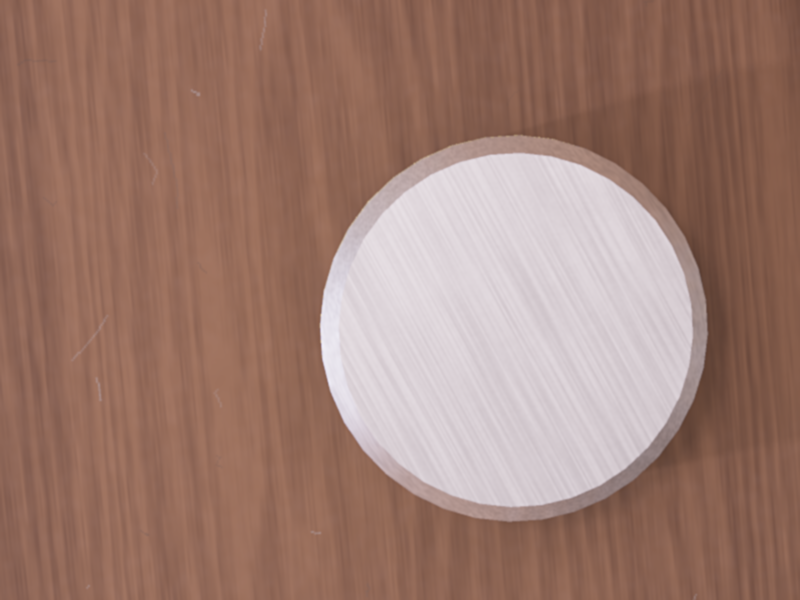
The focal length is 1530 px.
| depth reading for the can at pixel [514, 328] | 13.0 inches. |
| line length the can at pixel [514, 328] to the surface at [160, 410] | 3.6 inches. |
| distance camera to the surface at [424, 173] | 13.0 inches. |
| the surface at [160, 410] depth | 14.4 inches. |
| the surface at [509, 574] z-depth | 14.5 inches. |
